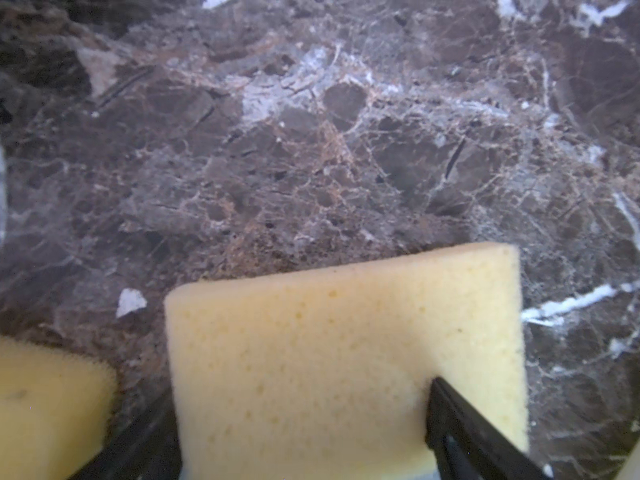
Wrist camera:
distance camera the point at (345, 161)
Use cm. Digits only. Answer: 10.2
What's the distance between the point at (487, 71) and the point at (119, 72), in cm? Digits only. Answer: 13.6
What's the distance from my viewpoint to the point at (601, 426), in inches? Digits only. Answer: 5.1
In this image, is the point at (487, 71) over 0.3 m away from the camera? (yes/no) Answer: no
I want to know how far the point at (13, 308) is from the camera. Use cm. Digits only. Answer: 8.4
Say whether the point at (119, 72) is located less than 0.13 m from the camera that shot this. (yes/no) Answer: yes
